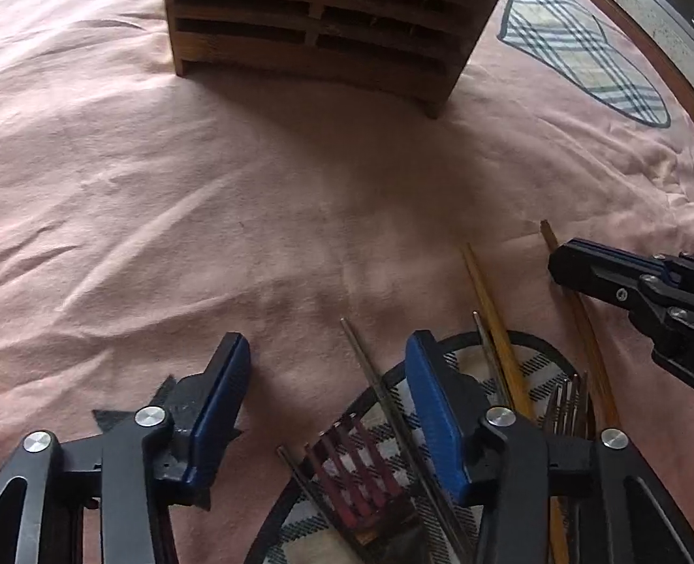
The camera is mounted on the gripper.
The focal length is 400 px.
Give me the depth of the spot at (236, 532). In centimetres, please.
Approximately 10.8 cm
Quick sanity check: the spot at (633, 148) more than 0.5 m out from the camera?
No
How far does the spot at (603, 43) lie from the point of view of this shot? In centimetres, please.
Approximately 28.5 cm
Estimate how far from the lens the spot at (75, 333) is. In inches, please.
Approximately 4.5 in
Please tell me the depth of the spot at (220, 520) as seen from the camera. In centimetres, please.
Approximately 10.8 cm
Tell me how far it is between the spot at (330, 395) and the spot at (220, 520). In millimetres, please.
Approximately 56 mm
